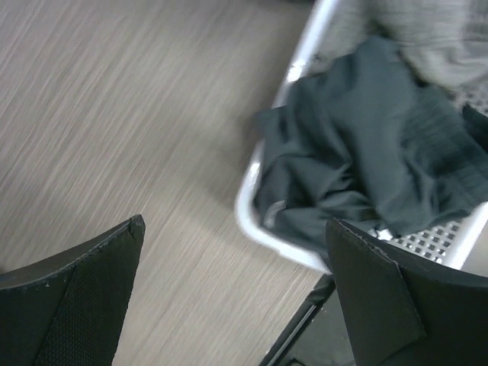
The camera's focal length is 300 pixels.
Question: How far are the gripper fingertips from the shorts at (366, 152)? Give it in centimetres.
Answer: about 15.4 centimetres

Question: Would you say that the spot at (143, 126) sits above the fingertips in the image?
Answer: yes

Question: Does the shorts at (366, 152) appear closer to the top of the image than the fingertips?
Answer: yes

